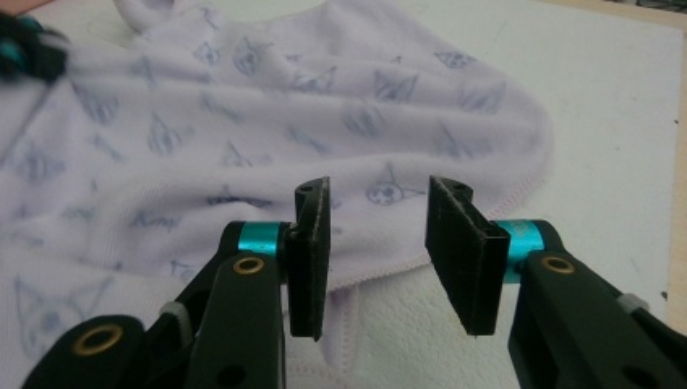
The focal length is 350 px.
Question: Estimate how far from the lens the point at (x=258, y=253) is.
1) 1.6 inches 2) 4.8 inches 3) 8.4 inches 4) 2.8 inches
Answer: 4)

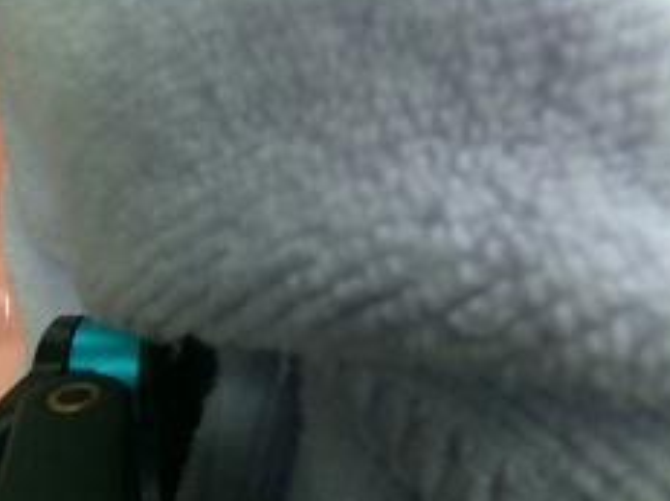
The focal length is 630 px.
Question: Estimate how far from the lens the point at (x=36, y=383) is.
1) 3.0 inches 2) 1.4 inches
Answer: 1)

